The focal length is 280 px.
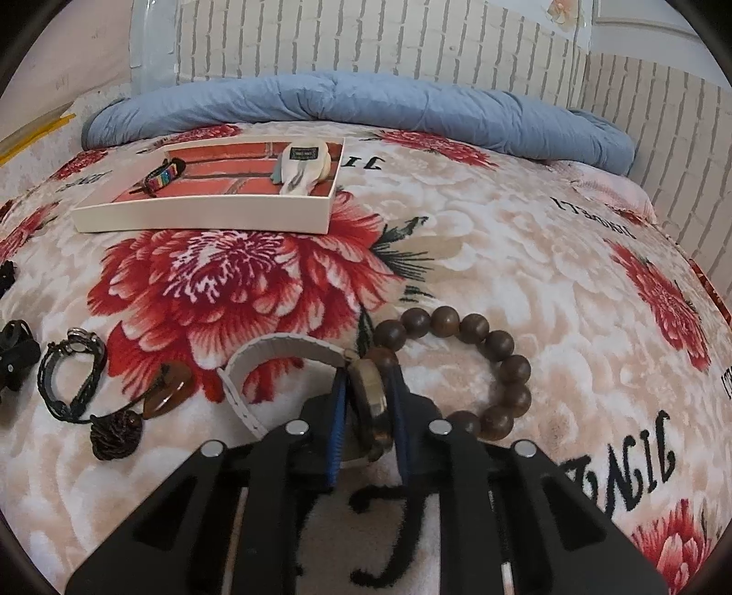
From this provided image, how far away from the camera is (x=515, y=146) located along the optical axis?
0.63 m

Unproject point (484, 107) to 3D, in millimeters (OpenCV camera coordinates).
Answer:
(328, -536, 600)

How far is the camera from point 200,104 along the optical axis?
558mm

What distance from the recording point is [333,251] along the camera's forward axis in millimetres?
223

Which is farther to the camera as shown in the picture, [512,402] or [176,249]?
[176,249]

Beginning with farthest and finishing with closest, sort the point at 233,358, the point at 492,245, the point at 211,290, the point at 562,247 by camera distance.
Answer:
the point at 562,247
the point at 492,245
the point at 211,290
the point at 233,358

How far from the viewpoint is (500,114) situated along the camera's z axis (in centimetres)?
59.4

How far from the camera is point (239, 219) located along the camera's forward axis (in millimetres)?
219

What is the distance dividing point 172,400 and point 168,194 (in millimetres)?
288

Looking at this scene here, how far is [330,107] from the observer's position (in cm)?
60.4

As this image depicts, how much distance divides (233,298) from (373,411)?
129 mm

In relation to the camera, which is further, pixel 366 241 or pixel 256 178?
pixel 256 178

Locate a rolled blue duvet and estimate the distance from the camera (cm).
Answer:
(348, 101), 59.5 cm

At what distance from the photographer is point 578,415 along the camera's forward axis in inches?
4.99

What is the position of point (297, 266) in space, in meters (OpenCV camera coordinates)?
(-0.051, -0.025, 0.202)

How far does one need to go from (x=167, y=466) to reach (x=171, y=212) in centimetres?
21.5

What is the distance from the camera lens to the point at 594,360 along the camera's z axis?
0.16 meters

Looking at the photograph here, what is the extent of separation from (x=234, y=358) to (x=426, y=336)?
11.2 cm
